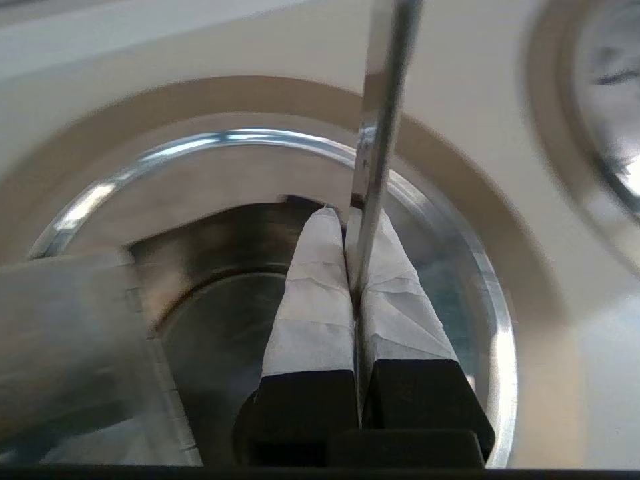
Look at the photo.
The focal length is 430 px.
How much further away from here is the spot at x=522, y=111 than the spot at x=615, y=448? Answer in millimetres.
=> Roughly 83 mm.
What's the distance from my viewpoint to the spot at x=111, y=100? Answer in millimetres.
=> 258 mm, roughly.
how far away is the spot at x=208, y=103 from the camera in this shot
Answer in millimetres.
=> Somewhere near 263 mm.
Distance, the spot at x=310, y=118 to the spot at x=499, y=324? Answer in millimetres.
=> Best guess: 161 mm.
